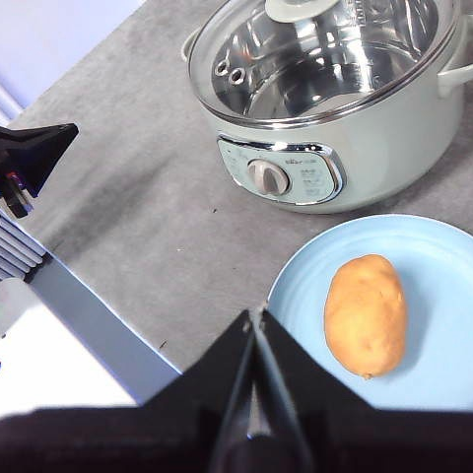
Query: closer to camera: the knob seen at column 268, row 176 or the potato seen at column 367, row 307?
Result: It looks like the potato is nearer.
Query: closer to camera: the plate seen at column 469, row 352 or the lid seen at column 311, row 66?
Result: It looks like the plate is nearer.
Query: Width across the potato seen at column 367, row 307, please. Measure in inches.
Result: It measures about 2.3 inches.
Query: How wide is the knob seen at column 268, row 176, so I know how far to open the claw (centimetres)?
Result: That'd be about 4.0 centimetres.
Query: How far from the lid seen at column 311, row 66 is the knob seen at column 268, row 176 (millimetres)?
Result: About 179 millimetres.
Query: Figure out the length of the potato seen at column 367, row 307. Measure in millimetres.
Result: Roughly 91 millimetres.
